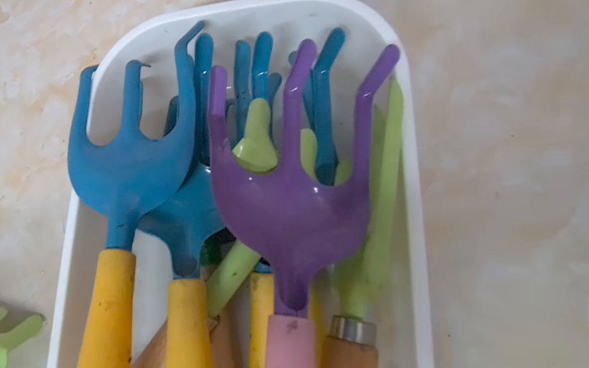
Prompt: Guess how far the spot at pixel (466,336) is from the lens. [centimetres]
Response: 24.1cm from the camera.

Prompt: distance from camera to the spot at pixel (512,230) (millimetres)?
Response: Roughly 252mm from the viewpoint.

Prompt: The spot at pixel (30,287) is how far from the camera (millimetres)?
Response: Roughly 266mm.

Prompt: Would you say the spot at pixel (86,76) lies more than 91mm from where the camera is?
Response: Yep

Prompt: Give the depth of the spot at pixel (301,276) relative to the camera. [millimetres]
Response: About 182mm from the camera.

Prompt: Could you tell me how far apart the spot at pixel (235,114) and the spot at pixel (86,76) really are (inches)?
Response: Best guess: 3.6in.

